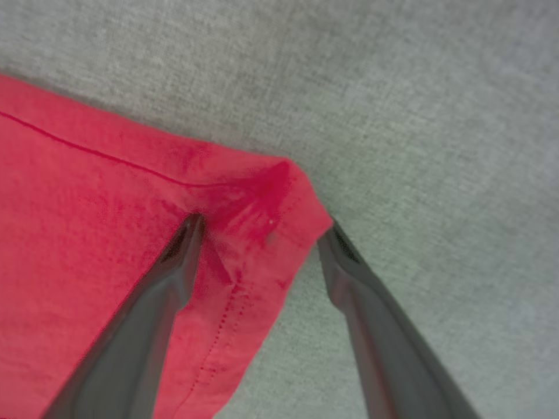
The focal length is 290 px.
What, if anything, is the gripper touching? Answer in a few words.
the corner of a red cloth
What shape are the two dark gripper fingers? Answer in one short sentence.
They are long and narrow, tapering towards their tips.
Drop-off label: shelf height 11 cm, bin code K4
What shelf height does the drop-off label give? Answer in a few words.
11 cm
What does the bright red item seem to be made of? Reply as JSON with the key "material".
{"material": "fabric"}
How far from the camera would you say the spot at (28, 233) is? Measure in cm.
8.5 cm
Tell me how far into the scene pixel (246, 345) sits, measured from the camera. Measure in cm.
11.2 cm
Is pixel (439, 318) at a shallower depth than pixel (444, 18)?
No
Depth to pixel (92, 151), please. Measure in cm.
7.8 cm
